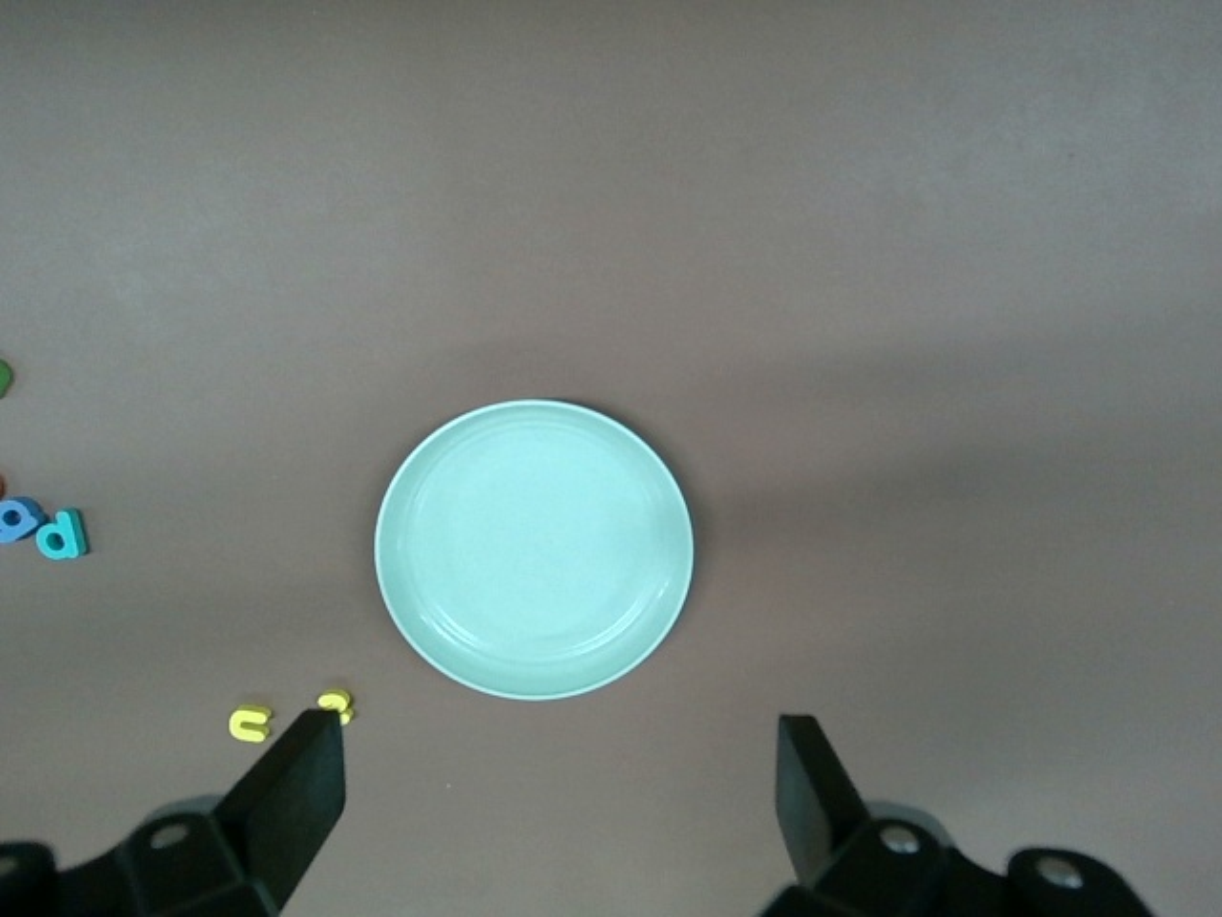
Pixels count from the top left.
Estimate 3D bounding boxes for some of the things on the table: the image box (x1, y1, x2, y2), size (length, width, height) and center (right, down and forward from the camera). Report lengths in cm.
turquoise plate: [374, 401, 693, 699]; [19.3, 19.2, 2.2]; [-4.8, 6.0, 47.6] cm

